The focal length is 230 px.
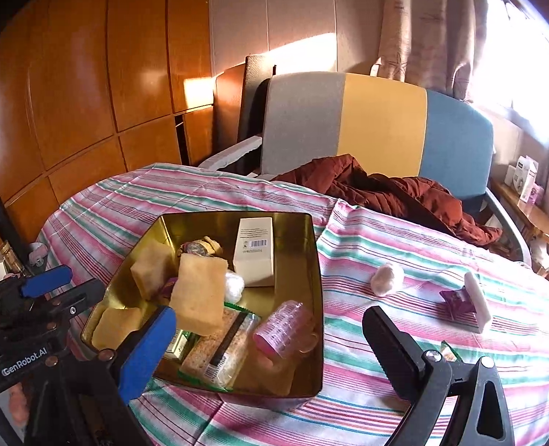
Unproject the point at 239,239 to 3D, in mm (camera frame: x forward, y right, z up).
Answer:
(311, -49, -23)

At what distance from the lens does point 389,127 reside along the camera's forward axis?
2.641ft

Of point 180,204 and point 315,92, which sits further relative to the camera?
point 315,92

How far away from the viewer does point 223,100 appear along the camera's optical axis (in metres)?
1.307

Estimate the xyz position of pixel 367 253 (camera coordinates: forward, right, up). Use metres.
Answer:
(0.357, 0.159, -0.050)

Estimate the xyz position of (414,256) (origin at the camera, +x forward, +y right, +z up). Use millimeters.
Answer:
(351, 258, -57)

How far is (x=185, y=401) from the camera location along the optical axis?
165 mm

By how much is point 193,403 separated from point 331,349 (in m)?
0.166

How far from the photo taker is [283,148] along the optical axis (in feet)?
3.453

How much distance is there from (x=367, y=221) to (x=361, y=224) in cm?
2.3

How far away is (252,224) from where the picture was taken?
1.114 feet

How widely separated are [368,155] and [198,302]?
918mm

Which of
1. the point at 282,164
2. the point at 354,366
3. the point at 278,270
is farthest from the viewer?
the point at 282,164

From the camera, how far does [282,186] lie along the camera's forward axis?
568 millimetres

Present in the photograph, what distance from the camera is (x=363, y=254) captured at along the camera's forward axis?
0.354 metres

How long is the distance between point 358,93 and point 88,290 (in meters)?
1.061

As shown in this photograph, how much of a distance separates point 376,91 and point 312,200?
69.3cm

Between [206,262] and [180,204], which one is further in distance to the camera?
[180,204]

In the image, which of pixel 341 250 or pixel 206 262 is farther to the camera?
pixel 341 250

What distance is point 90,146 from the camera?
670mm

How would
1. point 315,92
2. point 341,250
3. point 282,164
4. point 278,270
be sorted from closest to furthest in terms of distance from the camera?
1. point 278,270
2. point 341,250
3. point 315,92
4. point 282,164

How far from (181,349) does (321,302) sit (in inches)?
6.29

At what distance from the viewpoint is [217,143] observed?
58.14 inches
